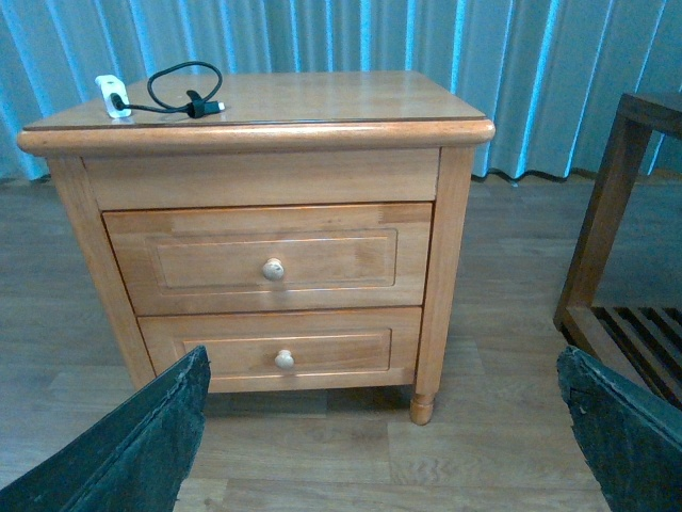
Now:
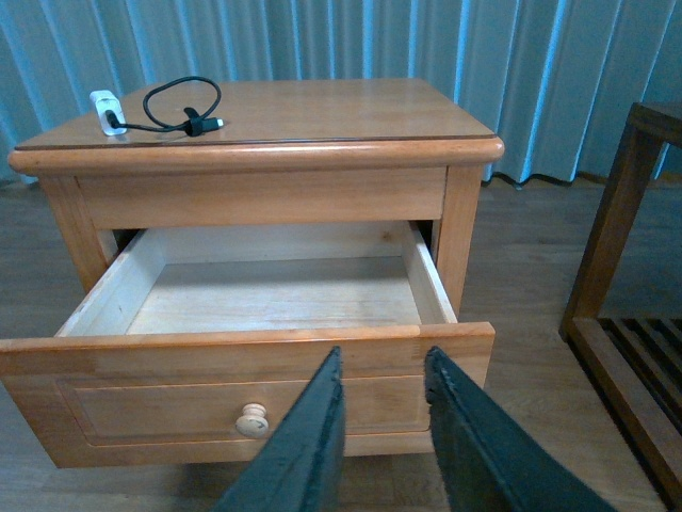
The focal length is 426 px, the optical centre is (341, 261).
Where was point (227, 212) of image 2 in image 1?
[228, 193]
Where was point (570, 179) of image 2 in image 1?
[564, 175]
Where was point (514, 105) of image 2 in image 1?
[509, 102]
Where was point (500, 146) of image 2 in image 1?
[491, 128]
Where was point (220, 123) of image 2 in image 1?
[221, 106]
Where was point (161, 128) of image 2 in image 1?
[164, 109]
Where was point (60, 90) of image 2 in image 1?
[60, 87]
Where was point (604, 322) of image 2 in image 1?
[598, 311]
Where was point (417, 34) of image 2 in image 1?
[413, 32]
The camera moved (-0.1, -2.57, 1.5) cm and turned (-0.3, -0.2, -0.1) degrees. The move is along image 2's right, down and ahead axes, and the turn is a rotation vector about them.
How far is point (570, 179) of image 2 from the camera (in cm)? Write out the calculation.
Match in image 1: (564, 175)
Lens distortion: small
With the camera's turn undone = (564, 175) rotated by (0.3, 0.2, 0.1) degrees = (566, 173)
Disparity in y = 173 − 179 = -6 px, too small to triangulate
Depth ≈ 165.0 cm
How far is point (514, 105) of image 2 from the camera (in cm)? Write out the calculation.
Match in image 1: (509, 102)
Lens distortion: small
With the camera's turn undone = (509, 102) rotated by (0.3, 0.2, 0.1) degrees = (511, 100)
Disparity in y = 100 − 105 = -5 px, too small to triangulate
Depth ≈ 156.3 cm
